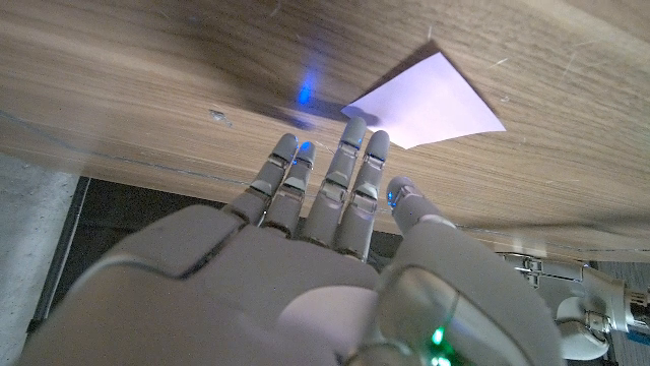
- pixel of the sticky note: (432, 99)
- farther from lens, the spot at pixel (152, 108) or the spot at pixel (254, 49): spot at pixel (152, 108)
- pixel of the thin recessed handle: No thin recessed handle visible.
